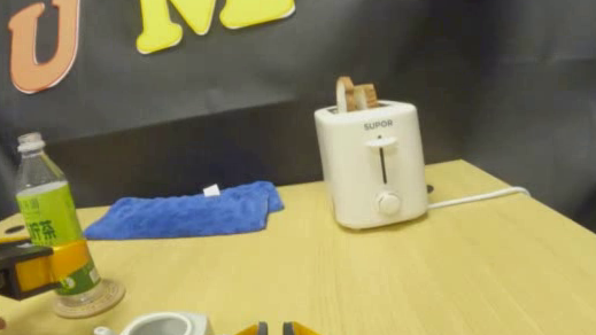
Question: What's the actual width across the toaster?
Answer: About 13 centimetres, judging by the image.

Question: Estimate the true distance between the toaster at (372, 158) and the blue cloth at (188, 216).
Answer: 33 centimetres

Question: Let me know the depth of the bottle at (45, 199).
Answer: 32 centimetres, roughly.

